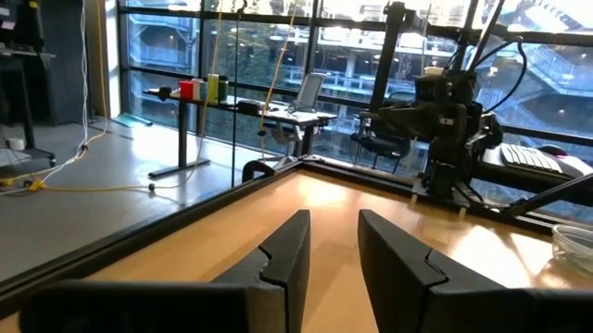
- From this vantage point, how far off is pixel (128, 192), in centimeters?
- approx. 204.2 centimeters
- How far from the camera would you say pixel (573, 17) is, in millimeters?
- approx. 2147 millimeters
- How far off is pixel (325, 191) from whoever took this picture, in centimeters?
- approx. 65.8 centimeters
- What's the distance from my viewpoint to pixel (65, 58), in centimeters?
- approx. 316.4 centimeters
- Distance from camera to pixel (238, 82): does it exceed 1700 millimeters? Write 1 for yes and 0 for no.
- 1
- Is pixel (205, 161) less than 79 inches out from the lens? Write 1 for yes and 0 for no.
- 0
